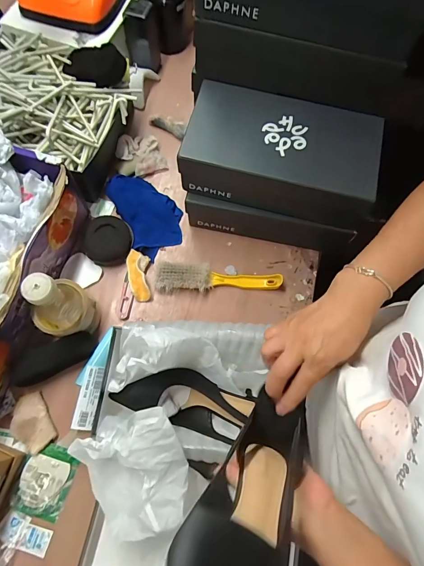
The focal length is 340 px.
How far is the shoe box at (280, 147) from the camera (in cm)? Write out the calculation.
Edges: (184, 137), (378, 178)
Real span across the line of sight ≈ 32.5 cm
Span in the image = √((378 − 184)² + (178 − 137)²) = 198 px
Depth = focal length × real span ÷ span in the image = 340 × 32.5 ÷ 198 = 55.8 cm
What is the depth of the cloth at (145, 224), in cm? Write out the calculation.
Edges: (112, 177), (154, 261)
Real span across the line of sight ≈ 18.4 cm
Span in the image = √((154 − 112)² + (261 − 177)²) = 94 px
Depth = focal length × real span ÷ span in the image = 340 × 18.4 ÷ 94 = 66.6 cm
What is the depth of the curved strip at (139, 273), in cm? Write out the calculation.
Edges: (137, 251), (140, 302)
Real span across the line of sight ≈ 9.3 cm
Span in the image = √((140 − 137)² + (302 − 251)²) = 51 px
Depth = focal length × real span ÷ span in the image = 340 × 9.3 ÷ 51 = 62.0 cm
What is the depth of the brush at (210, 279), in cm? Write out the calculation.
Edges: (154, 276), (283, 276)
Real span across the line of sight ≈ 23.8 cm
Span in the image = 283 − 154 = 129 px
Depth = focal length × real span ÷ span in the image = 340 × 23.8 ÷ 129 = 62.7 cm
